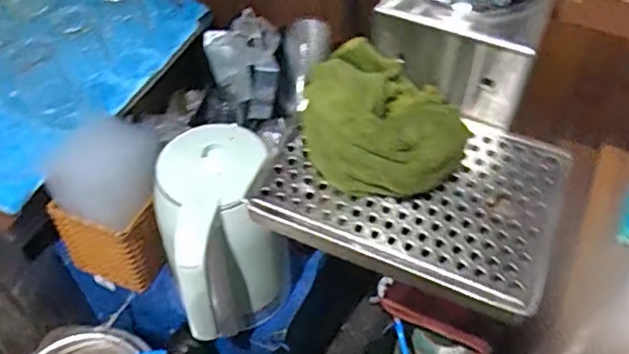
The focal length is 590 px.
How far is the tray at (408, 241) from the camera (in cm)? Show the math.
Opposite edges: (260, 169), (549, 263)
Physical span ≈ 25.2 cm
Span in the image = sqrt((549 - 260)^2 + (263 - 169)^2) = 304 px
Depth = focal length * physical span / span in the image = 590 * 25.2 / 304 = 48.9 cm
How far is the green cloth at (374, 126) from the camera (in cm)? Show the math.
Opposite edges: (302, 132), (470, 132)
Physical span ≈ 13.9 cm
Span in the image = 470 - 302 = 168 px
Depth = focal length * physical span / span in the image = 590 * 13.9 / 168 = 48.8 cm
